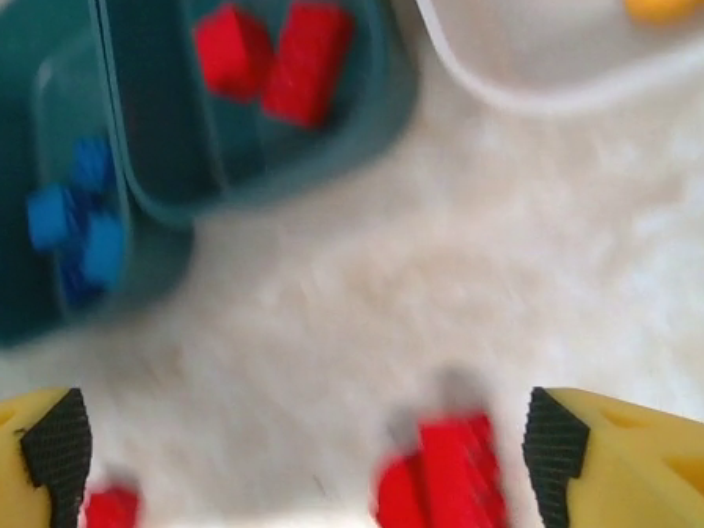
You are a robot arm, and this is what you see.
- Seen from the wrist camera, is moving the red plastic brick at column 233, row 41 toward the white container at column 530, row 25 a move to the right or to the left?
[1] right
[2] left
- [1]
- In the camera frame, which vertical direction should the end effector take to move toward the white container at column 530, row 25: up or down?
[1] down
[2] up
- [2]
